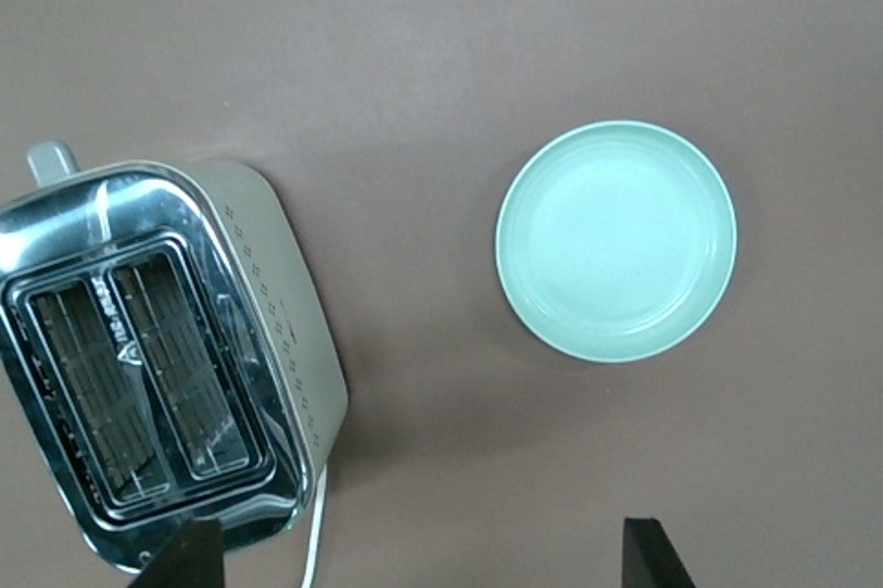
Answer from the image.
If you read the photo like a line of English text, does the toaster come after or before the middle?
before
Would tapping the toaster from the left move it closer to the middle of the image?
yes
